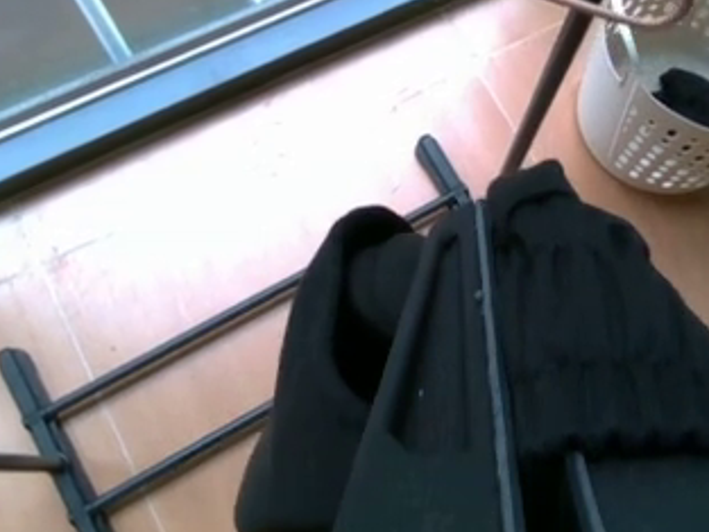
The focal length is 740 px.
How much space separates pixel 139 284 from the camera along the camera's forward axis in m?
1.269

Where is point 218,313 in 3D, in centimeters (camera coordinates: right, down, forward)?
(-21.5, 7.7, 123.8)

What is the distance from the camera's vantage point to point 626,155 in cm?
118.2

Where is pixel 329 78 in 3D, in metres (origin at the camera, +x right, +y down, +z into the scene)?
(-0.042, -0.347, 1.380)

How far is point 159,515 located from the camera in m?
1.167

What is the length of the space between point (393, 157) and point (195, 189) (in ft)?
1.133

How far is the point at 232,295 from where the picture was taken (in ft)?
4.121

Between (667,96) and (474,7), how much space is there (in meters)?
0.410

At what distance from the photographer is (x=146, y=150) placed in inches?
52.86

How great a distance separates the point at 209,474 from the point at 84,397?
229 mm

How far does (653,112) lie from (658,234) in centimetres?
33.7

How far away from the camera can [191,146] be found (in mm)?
1343

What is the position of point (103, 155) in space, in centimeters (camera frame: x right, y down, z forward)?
(-42.8, -19.2, 133.7)

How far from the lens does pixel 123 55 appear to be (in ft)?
4.259

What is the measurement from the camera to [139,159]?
133.9 cm

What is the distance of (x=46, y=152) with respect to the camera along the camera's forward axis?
1287mm

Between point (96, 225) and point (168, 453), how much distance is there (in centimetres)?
40.5

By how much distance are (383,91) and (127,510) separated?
823mm
